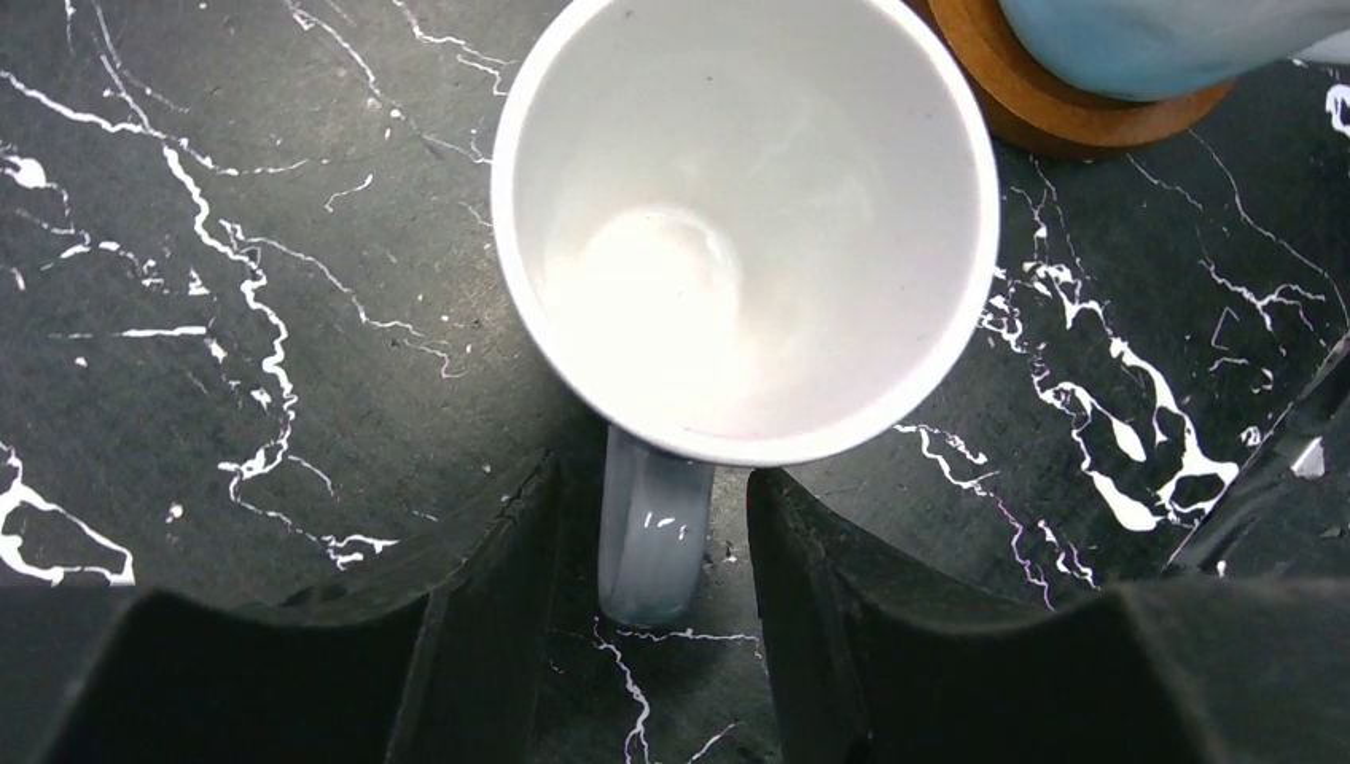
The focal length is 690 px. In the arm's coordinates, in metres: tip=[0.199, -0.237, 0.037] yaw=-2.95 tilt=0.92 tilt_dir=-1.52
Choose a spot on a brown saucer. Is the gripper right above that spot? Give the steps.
Brown saucer: pixel (1083, 101)
Spot straight below the gripper: (651, 470)
Offset right in the picture ≈ 0.118 m
Offset up in the picture ≈ 0.095 m
Picture right, in the arm's axes = (cos(yaw), sin(yaw)) = (cos(-2.95), sin(-2.95)) = (-0.982, -0.190)
Picture up, in the arm's axes = (-sin(yaw), cos(yaw)) = (0.190, -0.982)
Move = offset right × picture right + offset up × picture up = 0.118 × (-0.982, -0.190) + 0.095 × (0.190, -0.982) = (-0.098, -0.116) m
Target = tip + move = (0.199, -0.237) + (-0.098, -0.116) = (0.101, -0.353) m
Distance to move = √((-0.098)² + (-0.116)²) = 0.152 m
Lined up (within 0.02 m)? 0.152 ≥ 0.02, so no
